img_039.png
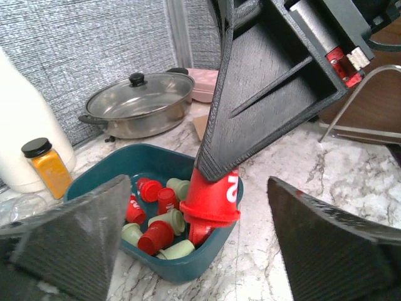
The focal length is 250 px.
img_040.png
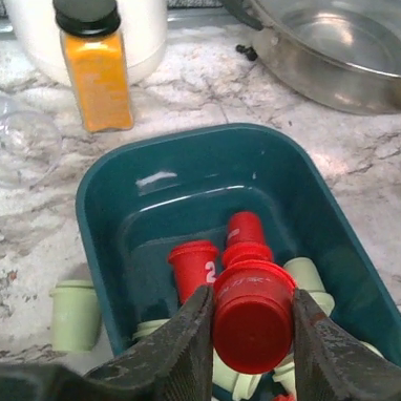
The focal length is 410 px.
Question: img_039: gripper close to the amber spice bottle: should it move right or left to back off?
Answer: right

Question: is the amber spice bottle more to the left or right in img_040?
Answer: left

